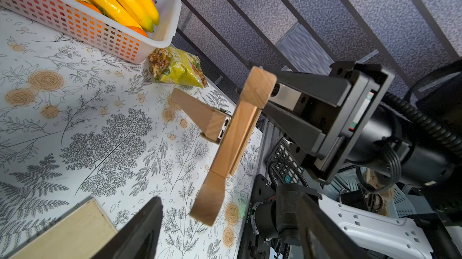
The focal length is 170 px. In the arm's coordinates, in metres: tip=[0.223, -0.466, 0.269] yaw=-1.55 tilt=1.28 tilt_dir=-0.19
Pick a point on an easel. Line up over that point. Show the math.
Easel: at (235, 139)
Spot straight below the gripper: (222, 205)
Offset right in the image ~ 0.004 m
Offset up in the image ~ 0.039 m
Image right, in the arm's axes = (cos(yaw), sin(yaw)) = (cos(-1.55), sin(-1.55)) = (0.021, -1.000)
Image up, in the arm's axes = (-sin(yaw), cos(yaw)) = (1.000, 0.021)
Move = offset right * image right + offset up * image up = 0.004 * (0.021, -1.000) + 0.039 * (1.000, 0.021) = (0.039, -0.003) m
New position = tip + move = (0.223, -0.466) + (0.039, -0.003) = (0.262, -0.469) m
Length of the move = sqrt(0.039**2 + (-0.003)**2) = 0.039 m
Lined up before moving (within 0.02 m)? 0.039 >= 0.02, so no
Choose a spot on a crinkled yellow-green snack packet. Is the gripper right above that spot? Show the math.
Crinkled yellow-green snack packet: at (179, 70)
Spot straight below the gripper: (222, 205)
Offset right in the image ~ -0.012 m
Offset up in the image ~ 0.308 m
Image right, in the arm's axes = (cos(yaw), sin(yaw)) = (cos(-1.55), sin(-1.55)) = (0.021, -1.000)
Image up, in the arm's axes = (-sin(yaw), cos(yaw)) = (1.000, 0.021)
Move = offset right * image right + offset up * image up = -0.012 * (0.021, -1.000) + 0.308 * (1.000, 0.021) = (0.308, 0.018) m
New position = tip + move = (0.223, -0.466) + (0.308, 0.018) = (0.531, -0.448) m
Length of the move = sqrt(0.308**2 + 0.018**2) = 0.309 m
Lined up (within 0.02 m)? 0.309 >= 0.02, so no
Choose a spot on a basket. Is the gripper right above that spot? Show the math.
Basket: at (87, 20)
Spot straight below the gripper: (222, 205)
Offset right in the image ~ -0.187 m
Offset up in the image ~ 0.276 m
Image right, in the arm's axes = (cos(yaw), sin(yaw)) = (cos(-1.55), sin(-1.55)) = (0.021, -1.000)
Image up, in the arm's axes = (-sin(yaw), cos(yaw)) = (1.000, 0.021)
Move = offset right * image right + offset up * image up = -0.187 * (0.021, -1.000) + 0.276 * (1.000, 0.021) = (0.272, 0.193) m
New position = tip + move = (0.223, -0.466) + (0.272, 0.193) = (0.495, -0.273) m
Length of the move = sqrt(0.272**2 + 0.193**2) = 0.334 m
Lined up (within 0.02 m)? 0.334 >= 0.02, so no
